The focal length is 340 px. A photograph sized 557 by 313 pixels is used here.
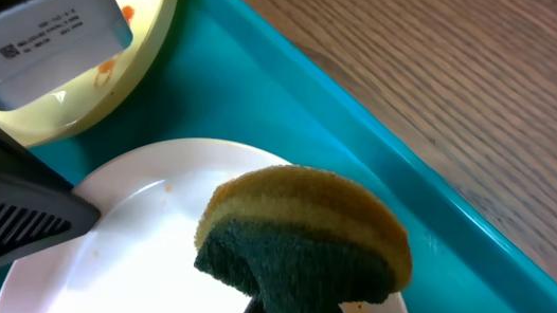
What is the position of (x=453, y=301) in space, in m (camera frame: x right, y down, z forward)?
(0.070, 0.058, 0.131)

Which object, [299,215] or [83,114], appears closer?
[299,215]

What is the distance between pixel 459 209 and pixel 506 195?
29 millimetres

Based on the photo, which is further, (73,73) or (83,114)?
(83,114)

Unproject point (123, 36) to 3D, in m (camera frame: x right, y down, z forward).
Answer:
(-0.046, -0.036, 0.104)

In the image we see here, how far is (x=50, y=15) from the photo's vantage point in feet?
0.286

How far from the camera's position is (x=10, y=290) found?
168 millimetres

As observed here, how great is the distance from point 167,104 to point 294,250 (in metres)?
0.138

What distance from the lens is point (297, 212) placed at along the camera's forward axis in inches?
2.99

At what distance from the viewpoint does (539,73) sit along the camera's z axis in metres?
0.144

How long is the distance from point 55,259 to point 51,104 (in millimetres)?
88

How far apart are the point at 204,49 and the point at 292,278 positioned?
15.0 centimetres

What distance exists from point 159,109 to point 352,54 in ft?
0.342

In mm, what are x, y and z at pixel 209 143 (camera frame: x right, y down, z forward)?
(-31, -6, 158)

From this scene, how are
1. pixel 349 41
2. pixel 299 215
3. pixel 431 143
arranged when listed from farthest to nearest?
pixel 349 41 → pixel 431 143 → pixel 299 215

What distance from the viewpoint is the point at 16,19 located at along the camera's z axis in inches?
3.31

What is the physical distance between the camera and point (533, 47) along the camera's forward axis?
147mm

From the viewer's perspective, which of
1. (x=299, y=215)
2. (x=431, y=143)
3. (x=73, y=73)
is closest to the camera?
(x=299, y=215)

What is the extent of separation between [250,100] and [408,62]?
0.078m

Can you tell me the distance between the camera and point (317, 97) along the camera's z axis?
0.157m

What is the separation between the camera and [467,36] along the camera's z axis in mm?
156

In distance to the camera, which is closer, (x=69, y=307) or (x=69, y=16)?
(x=69, y=16)

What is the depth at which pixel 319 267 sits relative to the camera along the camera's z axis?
0.233ft
